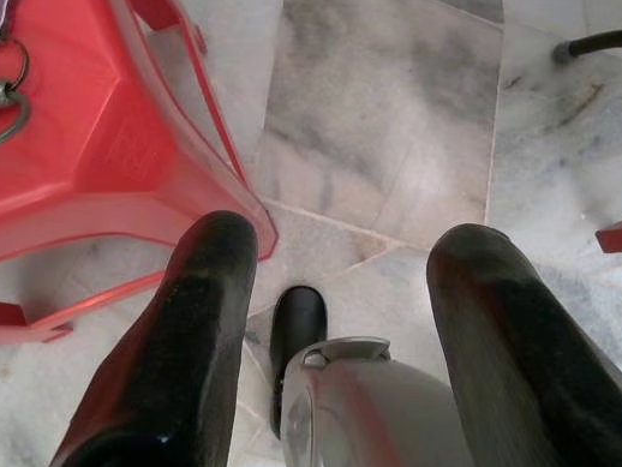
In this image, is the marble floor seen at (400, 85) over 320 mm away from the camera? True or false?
true
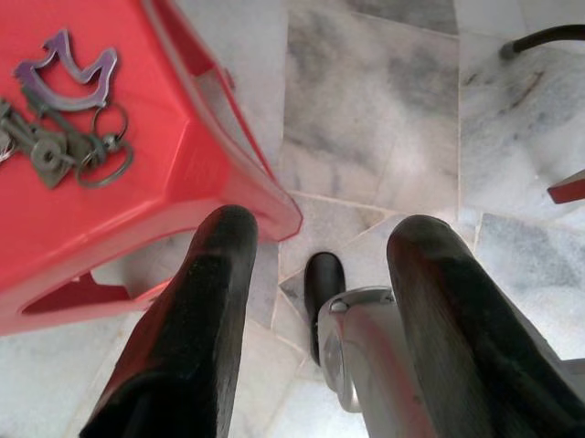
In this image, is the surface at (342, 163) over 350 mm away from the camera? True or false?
true
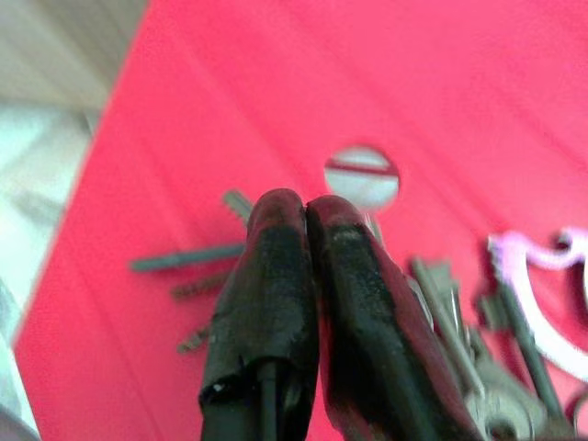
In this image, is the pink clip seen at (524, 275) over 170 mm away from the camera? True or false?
false
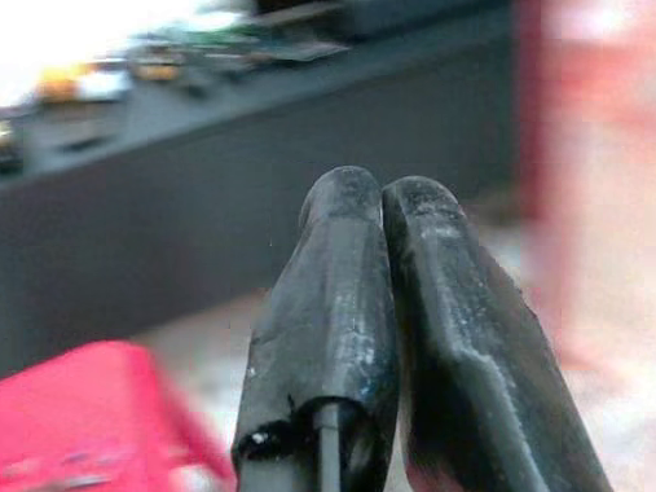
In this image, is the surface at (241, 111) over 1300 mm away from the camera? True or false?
false
